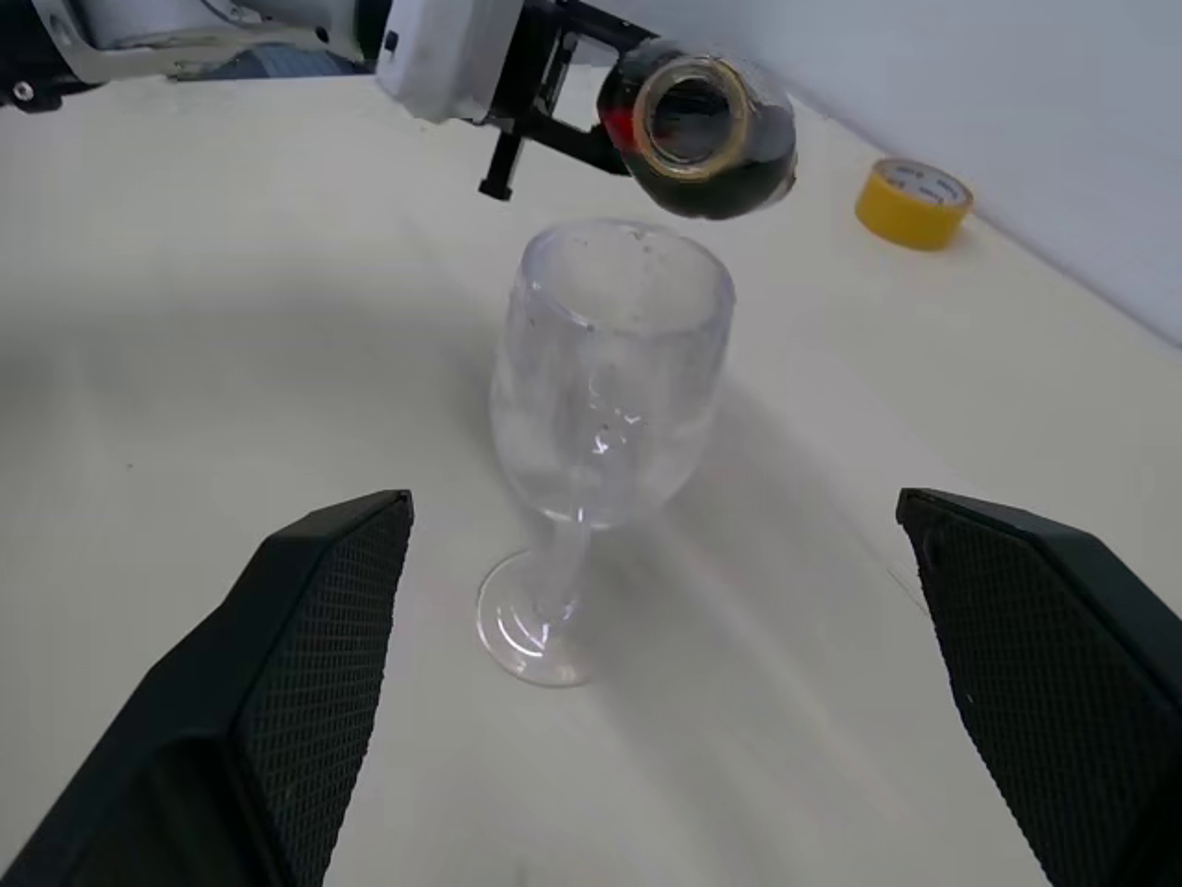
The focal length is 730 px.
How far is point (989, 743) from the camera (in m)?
0.081
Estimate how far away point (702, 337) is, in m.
0.184
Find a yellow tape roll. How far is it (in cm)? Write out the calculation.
Pixel: (913, 204)
Opposite edges: (867, 183), (958, 225)
Span in pixels = sqrt((958 - 867)^2 + (225 - 183)^2) = 100 px
True span: about 8.0 cm
Distance = focal length * true span / span in pixels = 730 * 8.0 / 100 = 58.4 cm
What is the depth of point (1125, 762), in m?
0.062
